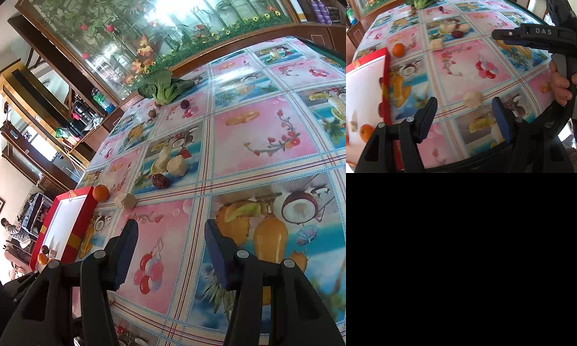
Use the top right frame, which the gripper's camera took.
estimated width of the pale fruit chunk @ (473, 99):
3.2 centimeters
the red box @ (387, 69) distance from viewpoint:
18.4 centimeters
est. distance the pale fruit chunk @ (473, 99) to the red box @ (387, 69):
18.7 centimeters
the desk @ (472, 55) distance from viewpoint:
21.6 centimeters
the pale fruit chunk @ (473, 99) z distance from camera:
15.7 centimeters
